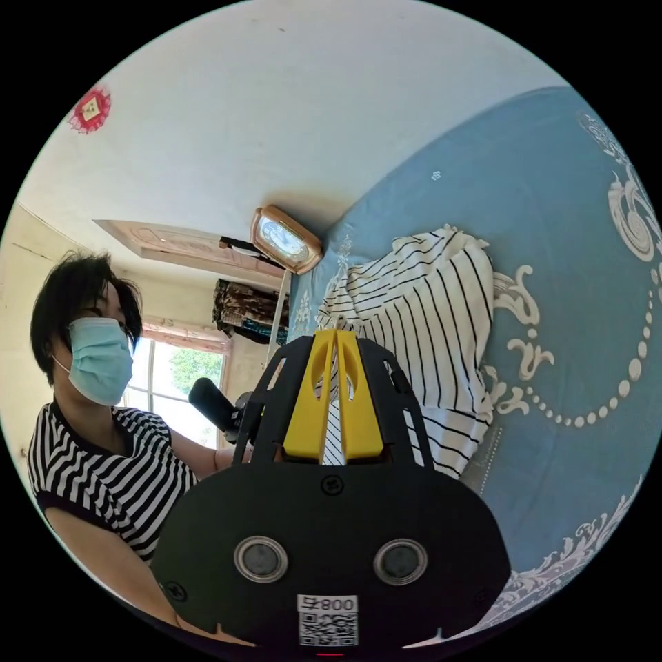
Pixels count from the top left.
**Question:** Order the surface at x=187, y=260 and the surface at x=229, y=320 by distance to the camera: which is closest?
**Answer:** the surface at x=187, y=260

**Question:** Estimate how far from the lens the surface at x=398, y=280 is. Roughly is fine. Write numbers in words.
**Answer:** forty centimetres

**Question:** The surface at x=407, y=485 or the surface at x=274, y=190: which one is farther away from the camera?
**Answer:** the surface at x=274, y=190

